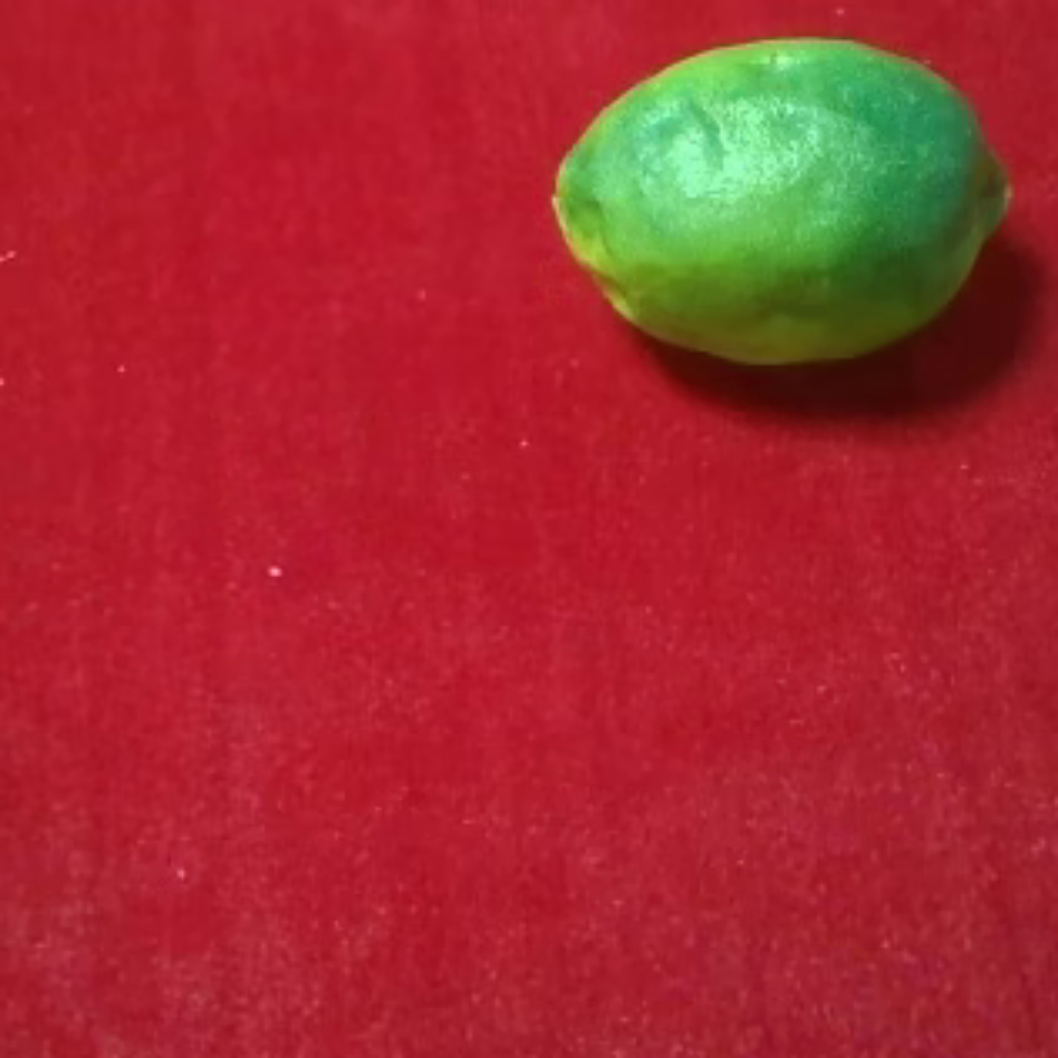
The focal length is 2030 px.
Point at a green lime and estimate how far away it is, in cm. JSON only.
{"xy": [785, 199], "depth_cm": 38.0}
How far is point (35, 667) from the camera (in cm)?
41.1
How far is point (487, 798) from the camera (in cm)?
38.3
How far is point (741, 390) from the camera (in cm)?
42.9
